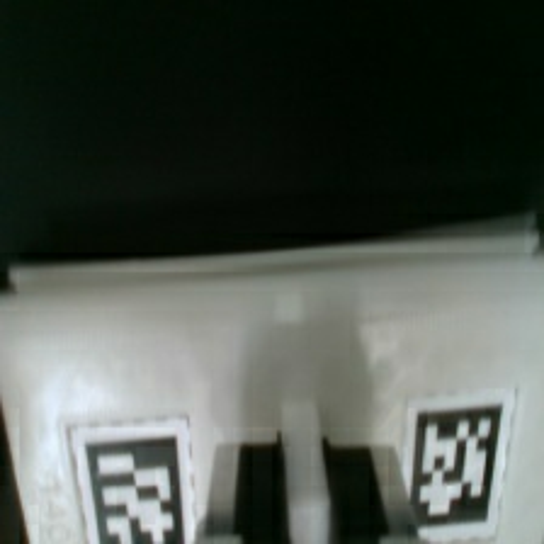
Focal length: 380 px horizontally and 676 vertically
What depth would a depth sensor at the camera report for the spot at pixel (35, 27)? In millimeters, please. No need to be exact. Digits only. 78
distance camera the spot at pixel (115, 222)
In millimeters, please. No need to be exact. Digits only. 88
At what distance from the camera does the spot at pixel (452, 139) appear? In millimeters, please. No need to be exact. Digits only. 88
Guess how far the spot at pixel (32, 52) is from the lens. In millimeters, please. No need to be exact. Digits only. 79
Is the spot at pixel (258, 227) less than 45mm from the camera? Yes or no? No.
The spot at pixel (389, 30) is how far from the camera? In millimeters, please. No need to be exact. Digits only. 82
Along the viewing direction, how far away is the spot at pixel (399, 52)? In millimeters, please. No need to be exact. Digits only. 83
